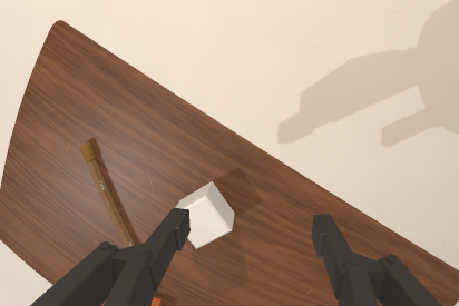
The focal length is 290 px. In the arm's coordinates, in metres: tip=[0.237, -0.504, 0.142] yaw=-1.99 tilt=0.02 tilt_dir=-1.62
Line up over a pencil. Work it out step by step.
Pencil: pixel (106, 194)
Going straight down, the gripper lands at: (253, 175)
Error right in the image ≈ -0.116 m
Error up in the image ≈ -0.020 m
Image right, in the arm's axes = (cos(yaw), sin(yaw)) = (cos(-1.99), sin(-1.99)) = (-0.407, -0.913)
Image up, in the arm's axes = (-sin(yaw), cos(yaw)) = (0.913, -0.407)
Move = error right × image right + error up × image up = -0.116 × (-0.407, -0.913) + (-0.020) × (0.913, -0.407) = (0.029, 0.114) m
Target = tip + move = (0.237, -0.504) + (0.029, 0.114) = (0.266, -0.390) m
Distance to move = √(0.029² + 0.114²) = 0.118 m
Lined up before moving (within 0.02 m)? 0.118 ≥ 0.02, so no
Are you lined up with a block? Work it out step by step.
Block: pixel (207, 215)
Going straight down, the gripper lands at: (253, 175)
Error right in the image ≈ -0.029 m
Error up in the image ≈ -0.018 m
Image right, in the arm's axes = (cos(yaw), sin(yaw)) = (cos(-1.99), sin(-1.99)) = (-0.407, -0.913)
Image up, in the arm's axes = (-sin(yaw), cos(yaw)) = (0.913, -0.407)
Move = error right × image right + error up × image up = -0.029 × (-0.407, -0.913) + (-0.018) × (0.913, -0.407) = (-0.005, 0.034) m
Target = tip + move = (0.237, -0.504) + (-0.005, 0.034) = (0.232, -0.470) m
Distance to move = √((-0.005)² + 0.034²) = 0.034 m
Lined up (within 0.02 m)? 0.034 ≥ 0.02, so no
